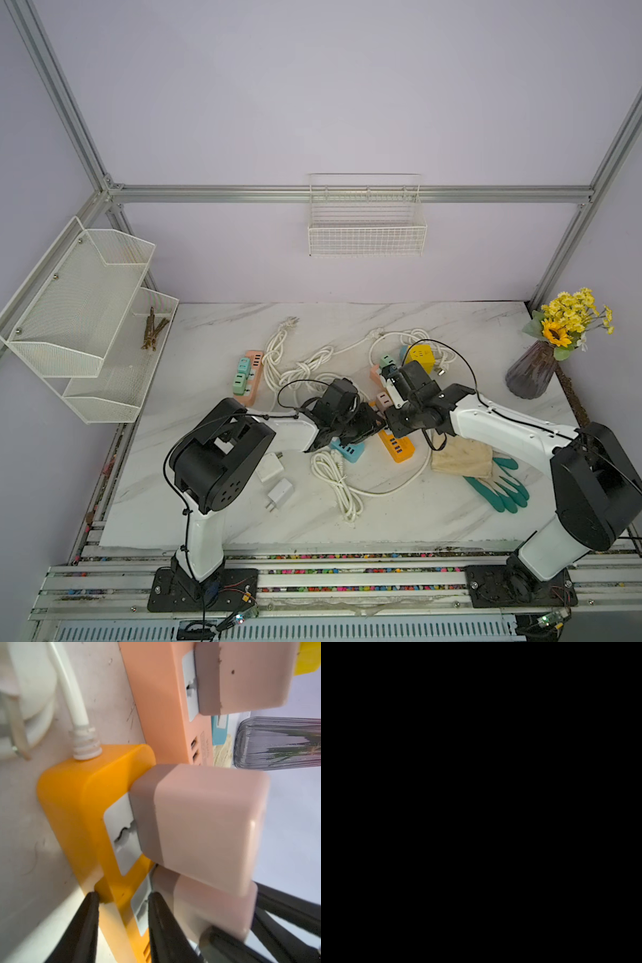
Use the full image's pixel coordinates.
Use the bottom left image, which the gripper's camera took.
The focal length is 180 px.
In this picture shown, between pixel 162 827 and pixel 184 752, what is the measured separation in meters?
0.068

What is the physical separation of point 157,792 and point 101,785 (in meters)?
0.021

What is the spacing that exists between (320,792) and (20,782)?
612 mm

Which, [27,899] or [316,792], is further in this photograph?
[316,792]

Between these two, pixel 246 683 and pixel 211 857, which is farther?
pixel 246 683

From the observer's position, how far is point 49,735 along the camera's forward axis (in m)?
0.070

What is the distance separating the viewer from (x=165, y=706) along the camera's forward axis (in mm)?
110

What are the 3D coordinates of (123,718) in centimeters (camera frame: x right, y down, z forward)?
(-2.3, -4.9, 10.9)

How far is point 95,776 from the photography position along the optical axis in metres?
0.059

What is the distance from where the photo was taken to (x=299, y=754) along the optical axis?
379 millimetres

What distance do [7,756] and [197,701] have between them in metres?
0.115

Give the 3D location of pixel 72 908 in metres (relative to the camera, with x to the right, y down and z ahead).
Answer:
(-0.051, 0.057, 0.096)

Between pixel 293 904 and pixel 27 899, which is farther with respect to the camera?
pixel 293 904

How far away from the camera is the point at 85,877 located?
8.3 centimetres

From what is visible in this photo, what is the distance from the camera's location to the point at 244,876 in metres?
0.068

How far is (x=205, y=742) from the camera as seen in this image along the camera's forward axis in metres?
0.153

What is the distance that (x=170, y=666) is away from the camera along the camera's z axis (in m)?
0.095
